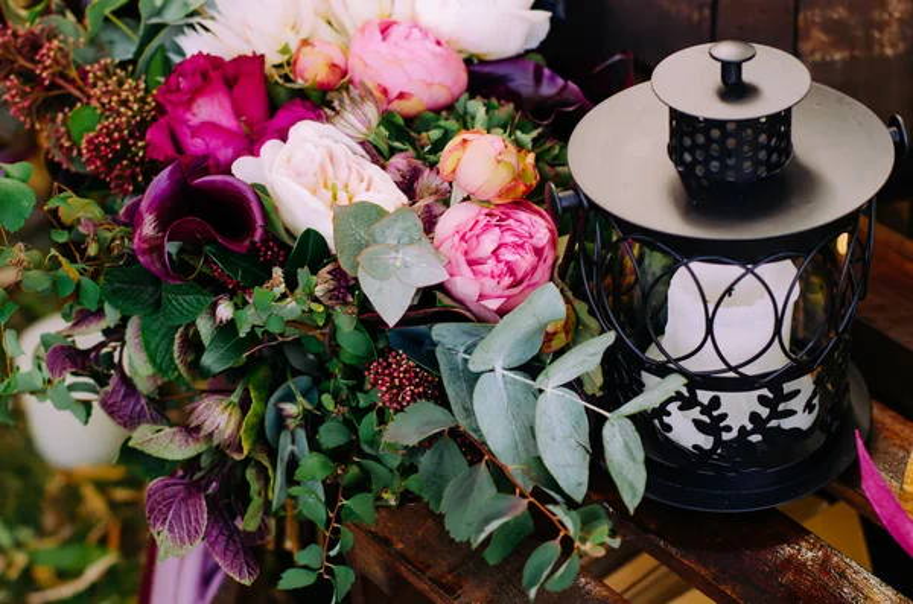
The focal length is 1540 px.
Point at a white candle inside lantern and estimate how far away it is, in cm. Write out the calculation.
Position in the image: (732, 341)
Opposite edges: (731, 265), (732, 437)
Size in the image = √((732 − 731)² + (437 − 265)²) = 172 px
Actual size ≈ 8.4 cm
Depth = focal length × actual size / size in the image = 1540 × 8.4 / 172 = 75.2 cm
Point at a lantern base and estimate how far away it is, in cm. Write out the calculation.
Position in the image: (767, 481)
Opposite edges: (650, 498), (868, 432)
Size in the image = √((868 − 650)² + (498 − 432)²) = 228 px
Actual size ≈ 11.5 cm
Depth = focal length × actual size / size in the image = 1540 × 11.5 / 228 = 77.7 cm
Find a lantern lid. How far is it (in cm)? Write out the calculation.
Position in the image: (772, 206)
Opposite edges: (571, 169), (890, 169)
Size in the image = 890 − 571 = 319 px
Actual size ≈ 15.0 cm
Depth = focal length × actual size / size in the image = 1540 × 15.0 / 319 = 72.4 cm
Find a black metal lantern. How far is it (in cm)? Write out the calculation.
Position in the image: (732, 267)
Opposite edges: (718, 43), (750, 508)
Size in the image = √((750 − 718)² + (508 − 43)²) = 466 px
Actual size ≈ 22.6 cm
Depth = focal length × actual size / size in the image = 1540 × 22.6 / 466 = 74.7 cm
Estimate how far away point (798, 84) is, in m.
0.698
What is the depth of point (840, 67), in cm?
99.8
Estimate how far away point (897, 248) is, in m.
0.990
